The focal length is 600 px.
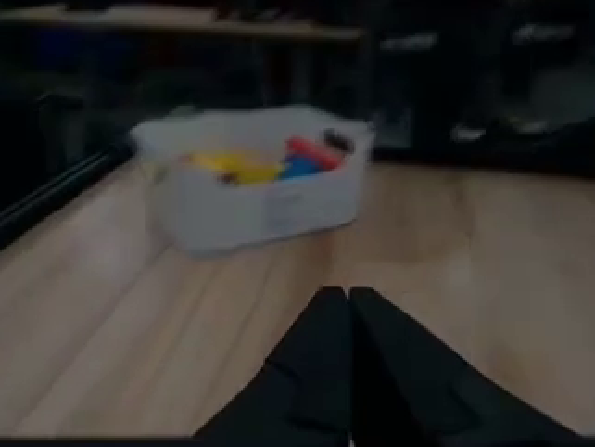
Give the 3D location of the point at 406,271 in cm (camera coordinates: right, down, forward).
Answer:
(9.0, 3.9, 49.3)

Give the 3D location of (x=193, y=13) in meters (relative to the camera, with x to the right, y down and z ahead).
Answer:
(-0.537, -1.084, 3.089)

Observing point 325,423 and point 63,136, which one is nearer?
point 325,423

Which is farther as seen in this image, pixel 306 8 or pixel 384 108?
pixel 306 8

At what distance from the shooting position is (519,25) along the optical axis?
53.2cm

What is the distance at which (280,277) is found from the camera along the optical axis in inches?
18.78

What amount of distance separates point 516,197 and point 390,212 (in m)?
0.155

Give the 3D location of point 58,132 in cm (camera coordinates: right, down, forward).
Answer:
(-102.7, -39.0, 256.7)

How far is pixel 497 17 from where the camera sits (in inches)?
20.67

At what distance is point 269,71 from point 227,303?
10.612 feet

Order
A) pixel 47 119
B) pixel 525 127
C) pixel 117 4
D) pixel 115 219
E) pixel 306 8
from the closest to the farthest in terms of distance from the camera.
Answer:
pixel 115 219
pixel 525 127
pixel 47 119
pixel 306 8
pixel 117 4

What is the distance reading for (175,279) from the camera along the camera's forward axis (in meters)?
0.469

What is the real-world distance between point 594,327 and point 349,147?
0.275 meters

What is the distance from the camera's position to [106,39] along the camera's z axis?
11.831ft

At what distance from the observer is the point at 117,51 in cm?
380.1

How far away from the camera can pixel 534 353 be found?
1.293 feet

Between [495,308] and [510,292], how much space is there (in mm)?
32

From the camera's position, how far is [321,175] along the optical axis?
52.9cm

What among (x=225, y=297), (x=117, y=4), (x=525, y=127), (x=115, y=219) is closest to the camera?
(x=225, y=297)

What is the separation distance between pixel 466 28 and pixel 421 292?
0.241 metres

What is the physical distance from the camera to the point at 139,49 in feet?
12.419

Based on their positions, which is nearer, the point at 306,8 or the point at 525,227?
the point at 525,227

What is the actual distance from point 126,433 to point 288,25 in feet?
9.317
